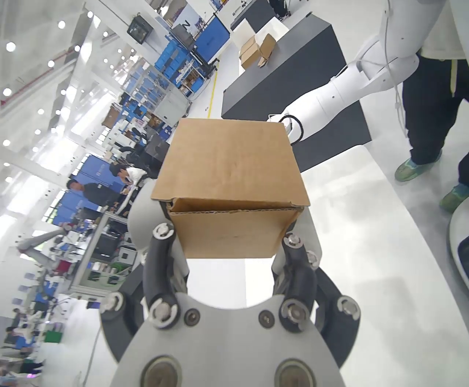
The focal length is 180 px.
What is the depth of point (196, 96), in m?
5.82
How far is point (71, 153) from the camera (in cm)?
573.0
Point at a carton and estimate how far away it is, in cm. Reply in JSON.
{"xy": [231, 183], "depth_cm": 9.9}
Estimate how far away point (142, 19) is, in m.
4.76
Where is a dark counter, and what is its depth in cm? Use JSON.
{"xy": [293, 73], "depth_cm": 92.9}
